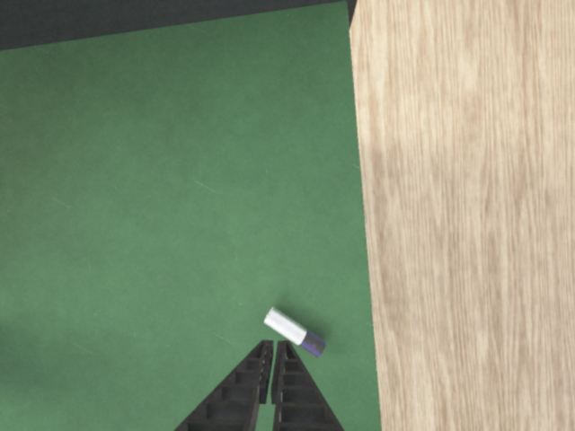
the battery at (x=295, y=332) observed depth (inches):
11.2
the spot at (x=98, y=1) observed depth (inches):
9.7
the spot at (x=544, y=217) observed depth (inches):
41.6
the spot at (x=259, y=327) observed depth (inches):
12.0
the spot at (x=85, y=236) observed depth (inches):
12.2
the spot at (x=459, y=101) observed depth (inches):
41.3
